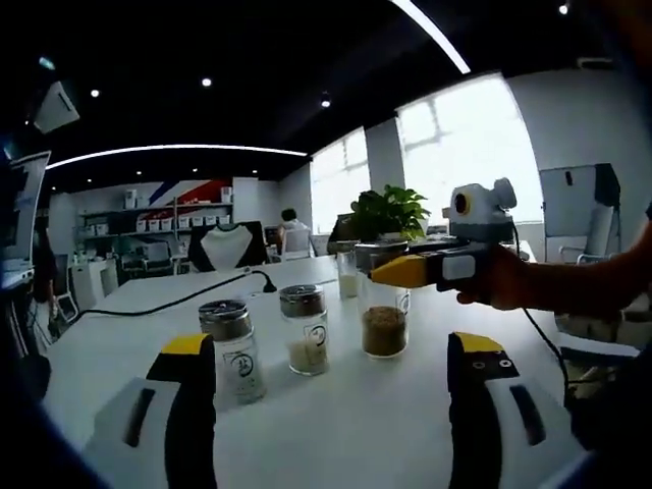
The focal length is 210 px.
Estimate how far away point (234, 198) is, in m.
4.778
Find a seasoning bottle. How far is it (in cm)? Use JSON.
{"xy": [302, 301], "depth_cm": 18.9}
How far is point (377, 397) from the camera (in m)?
0.145
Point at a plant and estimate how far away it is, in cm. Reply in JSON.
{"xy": [394, 211], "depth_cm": 93.7}
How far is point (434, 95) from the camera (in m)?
2.049
